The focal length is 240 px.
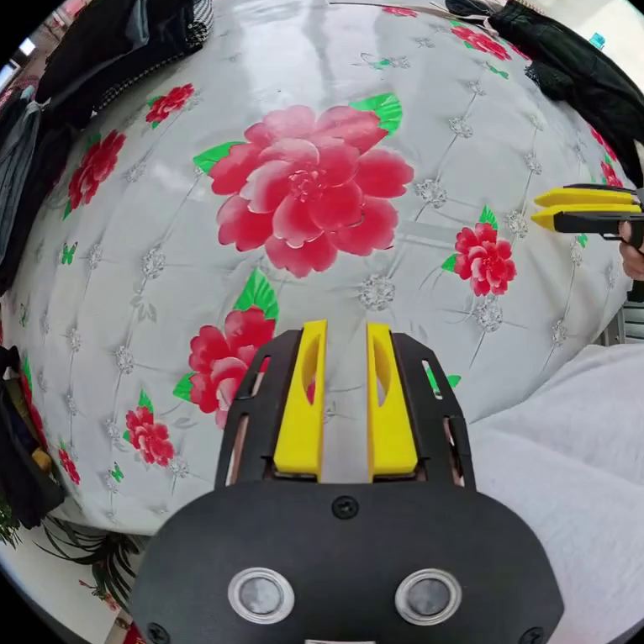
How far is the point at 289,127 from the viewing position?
206 millimetres

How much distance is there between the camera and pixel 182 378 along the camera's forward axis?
0.22 meters

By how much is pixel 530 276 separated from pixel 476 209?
0.10m

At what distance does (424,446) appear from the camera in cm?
6.2

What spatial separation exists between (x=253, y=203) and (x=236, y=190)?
27 millimetres

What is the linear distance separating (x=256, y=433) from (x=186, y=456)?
0.786 feet

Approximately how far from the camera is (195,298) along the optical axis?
21.8 cm

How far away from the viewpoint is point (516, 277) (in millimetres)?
197

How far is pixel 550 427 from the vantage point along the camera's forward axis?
19.2 cm

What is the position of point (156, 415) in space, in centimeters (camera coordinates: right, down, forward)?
(-19.6, 10.7, 22.8)

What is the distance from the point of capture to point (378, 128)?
0.20m

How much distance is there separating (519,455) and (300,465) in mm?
307

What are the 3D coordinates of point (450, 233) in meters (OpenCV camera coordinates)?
(0.124, -0.089, 0.201)

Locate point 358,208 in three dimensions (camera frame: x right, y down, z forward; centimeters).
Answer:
(3.2, -10.7, 20.5)

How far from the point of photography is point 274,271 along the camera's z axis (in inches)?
8.34

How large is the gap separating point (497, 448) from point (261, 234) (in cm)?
34.5

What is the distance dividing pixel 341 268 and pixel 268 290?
69mm

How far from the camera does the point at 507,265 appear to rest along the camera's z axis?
0.647ft
